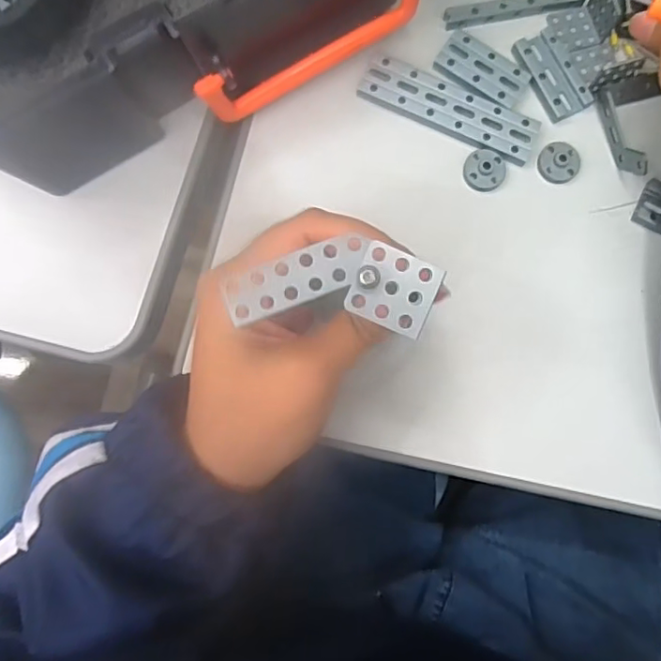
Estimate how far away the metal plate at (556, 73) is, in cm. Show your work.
Edges: (527, 37), (573, 116)
Real span ≈ 4.9 cm
Apparent span = √((573 − 527)² + (116 − 37)²) = 91 px
Focal length ≈ 560 px
Depth = focal length × real span ÷ apparent span = 560 × 4.9 ÷ 91 = 30.2 cm
